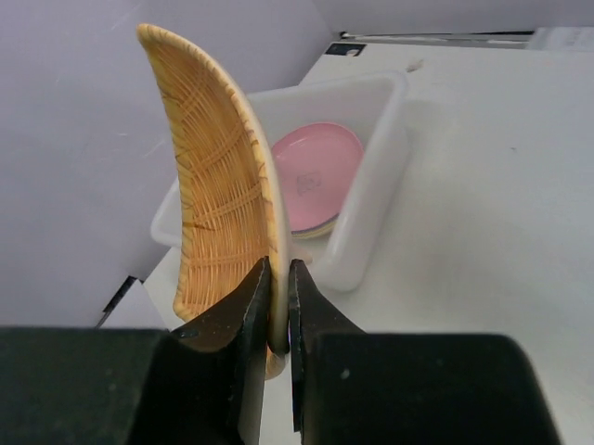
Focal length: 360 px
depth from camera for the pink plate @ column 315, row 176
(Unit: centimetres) 59.5 cm.
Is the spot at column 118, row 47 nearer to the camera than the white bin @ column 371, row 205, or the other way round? The white bin @ column 371, row 205.
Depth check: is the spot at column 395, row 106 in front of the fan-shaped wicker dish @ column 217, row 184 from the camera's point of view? No.
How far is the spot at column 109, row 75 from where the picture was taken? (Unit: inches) 25.0 in.
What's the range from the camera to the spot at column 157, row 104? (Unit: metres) 0.700 m.
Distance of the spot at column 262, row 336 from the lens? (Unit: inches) 4.6 in.
